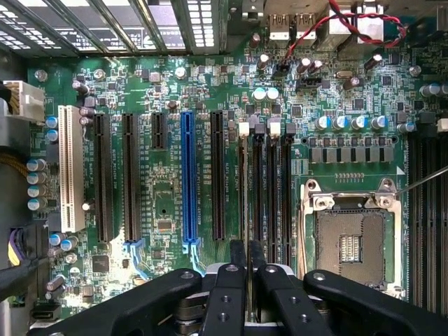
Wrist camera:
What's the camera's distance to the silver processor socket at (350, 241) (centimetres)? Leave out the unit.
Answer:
19.8
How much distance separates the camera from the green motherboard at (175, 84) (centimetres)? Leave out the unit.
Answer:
19.5
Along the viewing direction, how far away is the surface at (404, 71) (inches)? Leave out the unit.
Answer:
7.8
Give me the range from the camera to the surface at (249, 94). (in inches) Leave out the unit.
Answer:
7.7
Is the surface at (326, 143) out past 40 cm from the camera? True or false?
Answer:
False
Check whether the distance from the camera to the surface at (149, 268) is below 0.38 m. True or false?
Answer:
True
